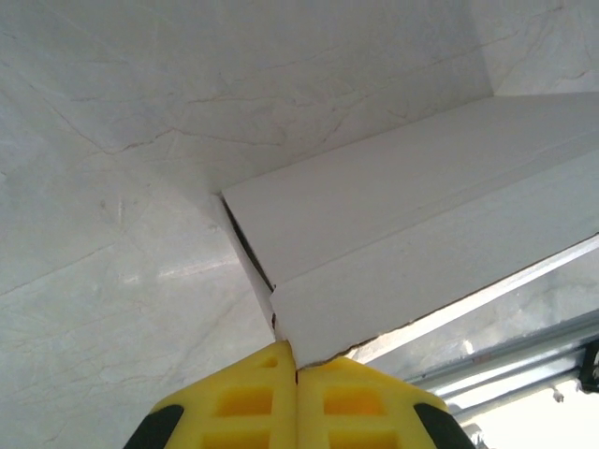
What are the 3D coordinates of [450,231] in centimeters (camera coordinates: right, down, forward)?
(4.4, 0.2, 10.4)

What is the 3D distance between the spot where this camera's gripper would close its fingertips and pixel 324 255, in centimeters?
3.2

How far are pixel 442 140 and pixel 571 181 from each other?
7.5 centimetres

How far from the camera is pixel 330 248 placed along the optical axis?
0.112 m

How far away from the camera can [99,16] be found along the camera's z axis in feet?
0.546

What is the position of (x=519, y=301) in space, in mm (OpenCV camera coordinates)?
(207, 70, 335)

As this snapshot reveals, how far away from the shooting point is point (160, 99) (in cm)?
18.6

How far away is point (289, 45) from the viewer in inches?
7.74

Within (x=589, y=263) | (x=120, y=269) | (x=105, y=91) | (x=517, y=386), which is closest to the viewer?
(x=105, y=91)

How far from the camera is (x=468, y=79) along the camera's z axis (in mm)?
238

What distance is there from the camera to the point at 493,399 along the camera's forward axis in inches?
14.63

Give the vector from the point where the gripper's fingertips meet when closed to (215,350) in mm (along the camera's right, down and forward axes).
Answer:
(-54, 49, 156)

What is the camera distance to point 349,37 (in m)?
0.205

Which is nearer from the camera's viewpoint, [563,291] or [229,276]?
[229,276]

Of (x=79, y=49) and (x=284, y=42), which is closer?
(x=79, y=49)

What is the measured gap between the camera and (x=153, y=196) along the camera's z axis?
0.661 feet

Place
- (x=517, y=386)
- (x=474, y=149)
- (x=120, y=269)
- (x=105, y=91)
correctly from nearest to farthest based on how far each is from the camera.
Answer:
(x=474, y=149) < (x=105, y=91) < (x=120, y=269) < (x=517, y=386)

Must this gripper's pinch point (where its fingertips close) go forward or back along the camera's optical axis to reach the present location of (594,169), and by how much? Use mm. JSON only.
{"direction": "forward", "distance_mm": 23}

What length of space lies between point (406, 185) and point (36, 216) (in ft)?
0.594

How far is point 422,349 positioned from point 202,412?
29.3 cm

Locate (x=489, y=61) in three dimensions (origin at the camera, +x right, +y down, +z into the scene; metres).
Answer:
(0.128, -0.108, 0.238)

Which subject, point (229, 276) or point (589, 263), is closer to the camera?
point (229, 276)

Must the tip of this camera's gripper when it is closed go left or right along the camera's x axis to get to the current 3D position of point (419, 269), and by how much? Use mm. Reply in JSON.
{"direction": "right", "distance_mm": 31}

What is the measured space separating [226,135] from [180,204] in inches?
1.85

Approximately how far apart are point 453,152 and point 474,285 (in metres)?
0.090

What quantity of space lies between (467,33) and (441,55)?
2.2 centimetres

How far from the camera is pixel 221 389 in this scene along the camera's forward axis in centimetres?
6.9
